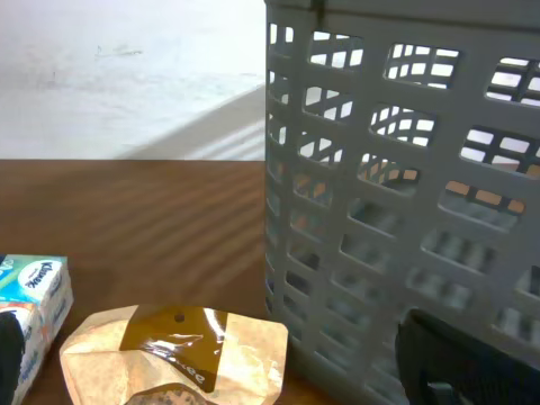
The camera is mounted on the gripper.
How far back from the lens is the beige snack packet at (149,353), in centimeters? Digits only. 23.0
Q: in the gripper's own frame, how should the end effector translate to align with the beige snack packet at (149,353), in centimeters? left: 4.5, down: 11.4
